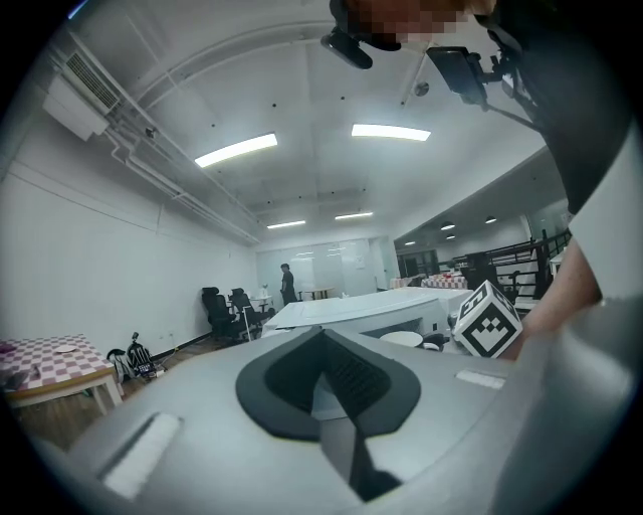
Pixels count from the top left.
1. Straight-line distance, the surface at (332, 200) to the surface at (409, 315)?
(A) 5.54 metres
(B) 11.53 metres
A
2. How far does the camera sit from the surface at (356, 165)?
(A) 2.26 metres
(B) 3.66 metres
B
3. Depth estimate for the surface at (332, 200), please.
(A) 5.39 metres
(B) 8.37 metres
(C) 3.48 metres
A
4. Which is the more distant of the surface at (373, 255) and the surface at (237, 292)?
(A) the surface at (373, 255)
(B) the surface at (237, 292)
A
